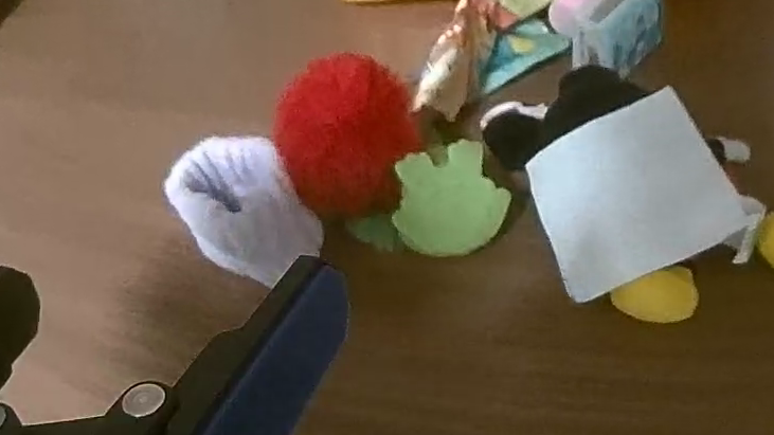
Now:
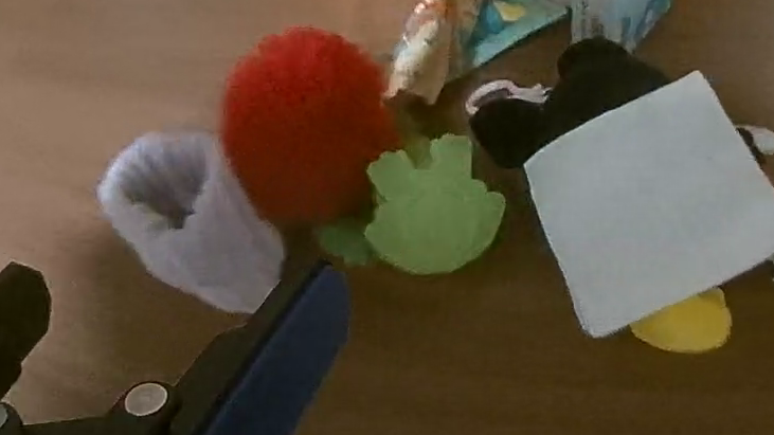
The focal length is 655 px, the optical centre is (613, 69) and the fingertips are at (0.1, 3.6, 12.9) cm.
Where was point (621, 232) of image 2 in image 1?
[599, 219]
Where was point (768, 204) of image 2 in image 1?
[724, 196]
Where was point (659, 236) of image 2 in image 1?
[632, 221]
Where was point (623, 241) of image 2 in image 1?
[600, 226]
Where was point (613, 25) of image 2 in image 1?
[606, 54]
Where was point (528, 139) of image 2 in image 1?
[528, 145]
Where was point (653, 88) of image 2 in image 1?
[630, 102]
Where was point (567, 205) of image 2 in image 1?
[556, 198]
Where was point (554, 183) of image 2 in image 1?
[547, 180]
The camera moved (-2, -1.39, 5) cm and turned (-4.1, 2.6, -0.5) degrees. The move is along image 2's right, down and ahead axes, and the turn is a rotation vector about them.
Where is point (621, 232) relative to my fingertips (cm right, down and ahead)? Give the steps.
Same point in image 1: (599, 219)
Lens distortion: small
Corrected for the turn = (599, 219) rotated by (4.1, -2.6, 0.5) degrees = (569, 170)
Shift in y = 170 - 232 = -62 px
Pixels from centre = 170 - 69 = 101 px
Depth = (focal length * move down - pixels from centre * move ahead) / shift = (655 * (-1.39) - 101 * 5) / (-62) = (-910.45 - 505) / (-62) = -1415.45 / (-62) = 22.8 cm
Right of the camera = (x - centre x) * depth / focal length = (621 - 613) * 22.8 / 655 = 0.3 cm
Down from the camera = (y - centre y) * depth / focal length = (232 - 69) * 22.8 / 655 = 5.7 cm
From the fingertips = (right, down, depth) - fingertips = (0.3, 5.7, 22.8) - (0.1, 3.6, 12.9) = (0.2, 2.1, 9.9) cm
Between the fingers? no
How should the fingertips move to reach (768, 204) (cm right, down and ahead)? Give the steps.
Same point in image 1: (724, 196)
Lens distortion: small
Corrected for the turn = (724, 196) rotated by (4.1, -2.6, 0.5) degrees = (692, 148)
Shift in x = 692 - 768 = -76 px
Pixels from centre = 692 - 613 = 79 px
Depth = (focal length * move right - pixels from centre * move ahead) / shift = (655 * (-2) - 79 * 5) / (-76) = (-1310 - 395) / (-76) = -1705 / (-76) = 22.4 cm
Right of the camera ≈ 5.5 cm
Down from the camera ≈ 4.8 cm
From the fingertips = (right, down, depth) - fingertips = (5.5, 4.8, 22.4) - (0.1, 3.6, 12.9) = (5.4, 1.2, 9.5) cm
Between the fingers? no
